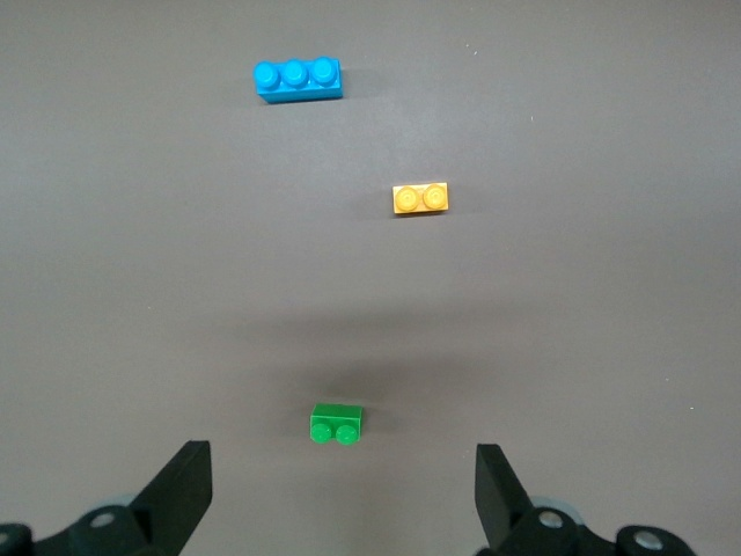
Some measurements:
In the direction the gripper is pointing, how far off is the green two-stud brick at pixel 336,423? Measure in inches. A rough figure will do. Roughly 16 in ahead of the tips.
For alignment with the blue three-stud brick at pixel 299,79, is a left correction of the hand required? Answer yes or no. Yes.
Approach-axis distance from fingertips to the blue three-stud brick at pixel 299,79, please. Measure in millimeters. Something like 349 mm.
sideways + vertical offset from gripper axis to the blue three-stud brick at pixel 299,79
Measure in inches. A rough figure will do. Move 3 in left and 10 in up.
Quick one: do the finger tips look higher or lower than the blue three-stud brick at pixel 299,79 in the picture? The finger tips are lower in the picture.
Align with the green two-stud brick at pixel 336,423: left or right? Left, I think.
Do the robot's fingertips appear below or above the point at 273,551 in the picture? The robot's fingertips appear above the point at 273,551 in the picture.
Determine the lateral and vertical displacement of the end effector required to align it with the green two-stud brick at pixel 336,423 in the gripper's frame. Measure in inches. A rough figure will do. Go 2 in left and 6 in down.
